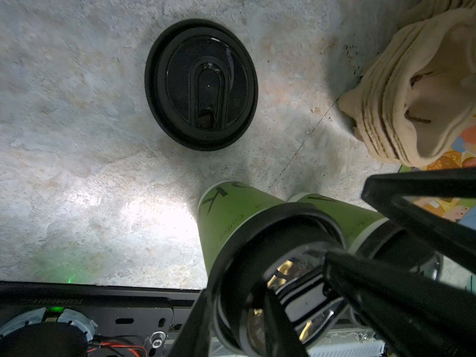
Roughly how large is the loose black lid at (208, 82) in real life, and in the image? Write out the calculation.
Physical size: about 8.3 cm
Edge pixels: (146, 96), (255, 73)
Size in the image = sqrt((255 - 146)^2 + (96 - 73)^2) = 111 px
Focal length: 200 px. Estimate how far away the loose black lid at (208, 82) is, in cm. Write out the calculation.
Distance from the camera = focal length * physical size / size in the image = 200 * 8.3 / 111 = 15.0 cm
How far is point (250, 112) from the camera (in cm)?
16.6
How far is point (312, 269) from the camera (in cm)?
10.0
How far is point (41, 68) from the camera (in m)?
0.134
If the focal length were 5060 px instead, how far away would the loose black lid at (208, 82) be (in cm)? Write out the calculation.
Distance from the camera = focal length * physical size / size in the image = 5060 * 8.3 / 111 = 378.4 cm
